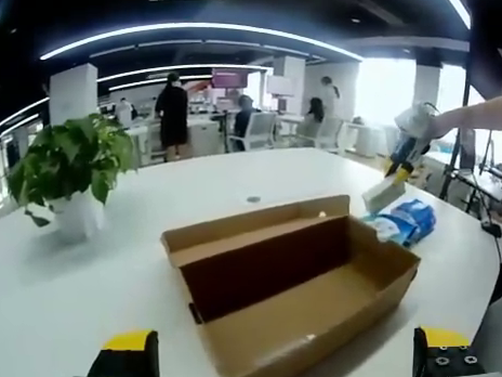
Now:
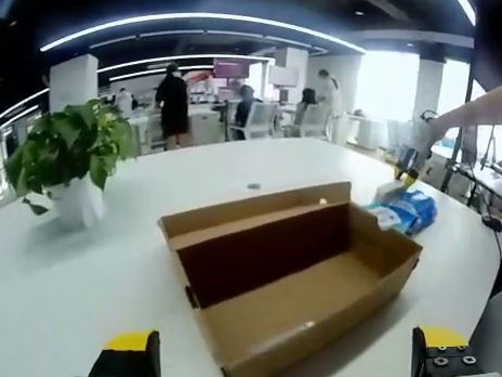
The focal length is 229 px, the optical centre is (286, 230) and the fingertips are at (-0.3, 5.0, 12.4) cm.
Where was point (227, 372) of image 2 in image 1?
out of view
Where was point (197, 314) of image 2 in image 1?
[200, 330]
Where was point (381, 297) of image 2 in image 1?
[380, 308]
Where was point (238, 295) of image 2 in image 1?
[240, 309]
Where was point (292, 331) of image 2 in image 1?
[293, 344]
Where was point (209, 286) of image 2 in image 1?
[212, 301]
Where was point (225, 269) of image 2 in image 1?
[227, 284]
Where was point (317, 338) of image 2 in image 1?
[317, 351]
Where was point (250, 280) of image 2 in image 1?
[252, 294]
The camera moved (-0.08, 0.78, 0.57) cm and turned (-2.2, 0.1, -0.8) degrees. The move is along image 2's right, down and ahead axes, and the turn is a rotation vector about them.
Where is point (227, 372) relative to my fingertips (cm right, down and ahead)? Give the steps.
Same point in image 1: out of view, so can't triangulate
Depth ≈ 14.4 cm
Right of the camera ≈ -4.4 cm
Down from the camera ≈ 10.6 cm
Offset = (right, down, depth) - fingertips = (-4.4, 10.6, 14.4) - (-0.3, 5.0, 12.4) = (-4.1, 5.6, 2.0) cm
Between the fingers? no
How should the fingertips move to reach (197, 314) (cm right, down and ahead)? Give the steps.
Same point in image 1: (200, 330)
Lens distortion: too large to triangulate
Depth ≈ 17.8 cm
Right of the camera ≈ -7.7 cm
Down from the camera ≈ 7.2 cm
Offset = (right, down, depth) - fingertips = (-7.7, 7.2, 17.8) - (-0.3, 5.0, 12.4) = (-7.4, 2.2, 5.4) cm
Between the fingers? no
